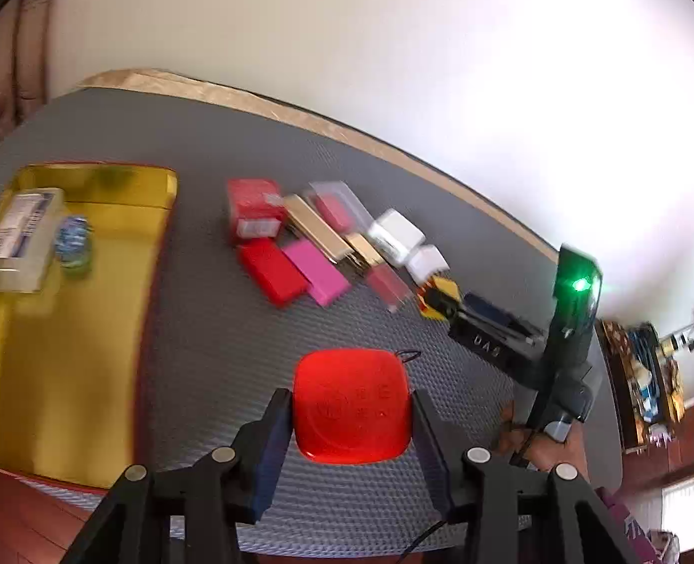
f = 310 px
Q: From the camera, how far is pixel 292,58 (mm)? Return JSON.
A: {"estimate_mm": 408}
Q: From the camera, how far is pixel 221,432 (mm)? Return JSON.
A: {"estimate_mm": 165}
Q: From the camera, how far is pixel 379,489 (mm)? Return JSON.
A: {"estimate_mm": 182}
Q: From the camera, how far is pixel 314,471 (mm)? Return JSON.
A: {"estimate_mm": 173}
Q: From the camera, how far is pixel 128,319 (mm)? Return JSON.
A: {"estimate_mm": 177}
